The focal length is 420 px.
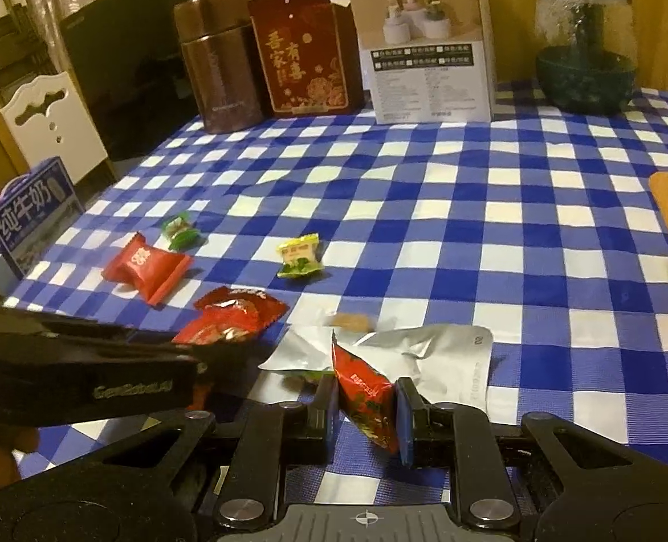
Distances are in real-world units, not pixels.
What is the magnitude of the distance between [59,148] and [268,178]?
118.6cm

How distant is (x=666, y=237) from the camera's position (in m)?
0.235

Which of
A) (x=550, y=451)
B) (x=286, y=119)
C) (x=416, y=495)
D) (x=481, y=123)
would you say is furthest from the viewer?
(x=286, y=119)

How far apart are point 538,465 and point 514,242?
221 mm

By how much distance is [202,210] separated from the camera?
0.384m

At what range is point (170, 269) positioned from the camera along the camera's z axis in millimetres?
303

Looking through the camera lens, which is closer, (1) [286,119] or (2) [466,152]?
(2) [466,152]

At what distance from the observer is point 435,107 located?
43.4 cm

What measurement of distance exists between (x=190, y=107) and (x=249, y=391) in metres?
0.711

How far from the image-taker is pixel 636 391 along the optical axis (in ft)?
0.533

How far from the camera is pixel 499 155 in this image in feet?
1.187

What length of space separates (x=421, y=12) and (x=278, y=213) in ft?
0.821

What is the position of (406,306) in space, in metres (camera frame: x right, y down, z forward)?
(0.042, 0.021, 0.245)

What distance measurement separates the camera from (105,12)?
2.124 ft

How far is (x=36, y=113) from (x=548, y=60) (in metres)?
1.416

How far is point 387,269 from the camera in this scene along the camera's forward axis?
0.900 feet

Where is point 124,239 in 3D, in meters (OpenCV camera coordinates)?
(-0.205, -0.032, 0.380)

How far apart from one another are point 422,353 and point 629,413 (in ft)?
0.351

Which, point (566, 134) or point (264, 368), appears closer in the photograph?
point (264, 368)

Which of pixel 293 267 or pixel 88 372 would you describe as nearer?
pixel 88 372

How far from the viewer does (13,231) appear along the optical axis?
0.676m

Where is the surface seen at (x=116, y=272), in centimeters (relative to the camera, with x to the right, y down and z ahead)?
(-17.3, 0.0, 30.7)

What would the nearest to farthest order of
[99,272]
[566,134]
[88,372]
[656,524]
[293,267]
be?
[656,524] → [88,372] → [293,267] → [99,272] → [566,134]
